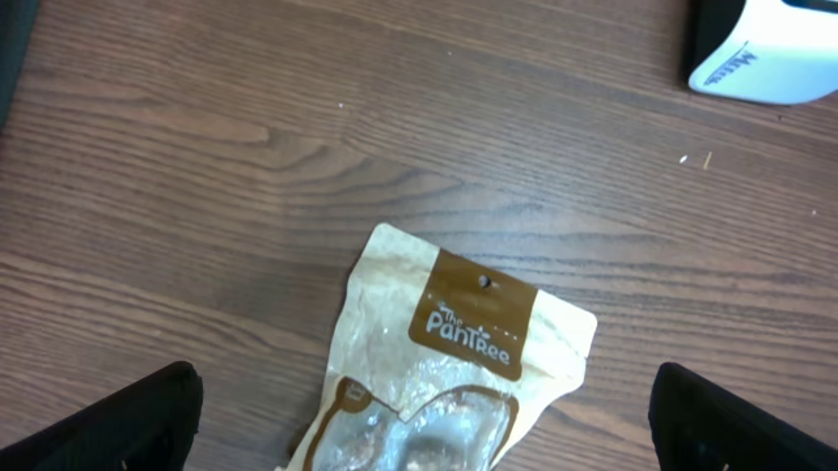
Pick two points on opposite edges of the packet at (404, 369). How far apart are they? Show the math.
Actual span ≈ 13.9 cm
Edge pixels: (331, 345), (539, 413)
Apparent span = √((539 - 331)² + (413 - 345)²) = 219 px
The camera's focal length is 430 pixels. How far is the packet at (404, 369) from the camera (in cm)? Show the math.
Depth = focal length · actual span / apparent span = 430 · 13.9 / 219 = 27.3 cm
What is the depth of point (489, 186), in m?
0.286
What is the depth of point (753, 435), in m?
0.064
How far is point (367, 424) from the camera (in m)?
0.269
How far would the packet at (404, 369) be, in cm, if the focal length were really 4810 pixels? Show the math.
Depth = focal length · actual span / apparent span = 4810 · 13.9 / 219 = 305.3 cm
